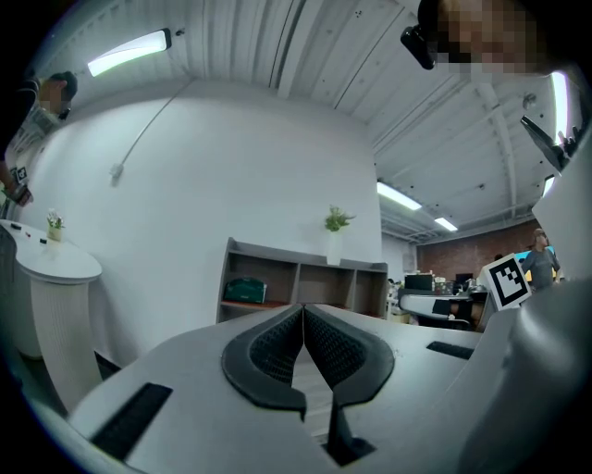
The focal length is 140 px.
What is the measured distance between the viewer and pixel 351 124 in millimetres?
1200

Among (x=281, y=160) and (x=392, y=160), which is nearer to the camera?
(x=281, y=160)

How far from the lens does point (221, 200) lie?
0.683 meters

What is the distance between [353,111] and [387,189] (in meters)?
1.119

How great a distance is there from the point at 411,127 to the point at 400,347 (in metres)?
2.203

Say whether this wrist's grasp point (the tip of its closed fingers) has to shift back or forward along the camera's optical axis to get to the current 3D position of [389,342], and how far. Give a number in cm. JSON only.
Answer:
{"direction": "back", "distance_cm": 6.2}

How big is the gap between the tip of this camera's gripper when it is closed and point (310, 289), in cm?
66.2

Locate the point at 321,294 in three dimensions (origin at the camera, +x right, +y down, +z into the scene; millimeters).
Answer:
(126, 326, 738)

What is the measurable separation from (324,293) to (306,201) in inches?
21.47

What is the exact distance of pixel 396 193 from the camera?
1789 millimetres

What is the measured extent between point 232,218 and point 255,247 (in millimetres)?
195

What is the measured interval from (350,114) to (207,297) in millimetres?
2069

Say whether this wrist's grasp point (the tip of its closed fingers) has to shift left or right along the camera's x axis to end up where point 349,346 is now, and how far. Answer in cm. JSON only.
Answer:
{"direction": "right", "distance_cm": 1.7}

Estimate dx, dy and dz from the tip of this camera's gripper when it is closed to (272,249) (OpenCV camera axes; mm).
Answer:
(-143, 14, 594)

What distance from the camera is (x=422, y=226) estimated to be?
3496mm

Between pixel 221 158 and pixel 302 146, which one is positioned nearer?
pixel 221 158

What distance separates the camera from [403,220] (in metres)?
3.311

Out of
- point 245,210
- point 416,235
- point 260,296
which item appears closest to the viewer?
point 260,296

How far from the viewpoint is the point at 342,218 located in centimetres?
69.3

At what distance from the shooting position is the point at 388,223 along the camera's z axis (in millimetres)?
3510

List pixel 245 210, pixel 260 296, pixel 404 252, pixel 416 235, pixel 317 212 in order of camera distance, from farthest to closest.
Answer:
pixel 404 252
pixel 416 235
pixel 317 212
pixel 245 210
pixel 260 296

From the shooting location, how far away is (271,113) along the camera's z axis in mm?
915

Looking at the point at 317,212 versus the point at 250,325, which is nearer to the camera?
the point at 250,325

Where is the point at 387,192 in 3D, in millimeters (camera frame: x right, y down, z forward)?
(1299, -652, 1810)

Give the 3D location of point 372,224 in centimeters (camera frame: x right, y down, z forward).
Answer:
(53.7, -8.7, 95.1)

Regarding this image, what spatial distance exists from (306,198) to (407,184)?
2.445 m

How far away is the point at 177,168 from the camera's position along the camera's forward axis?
0.632 metres
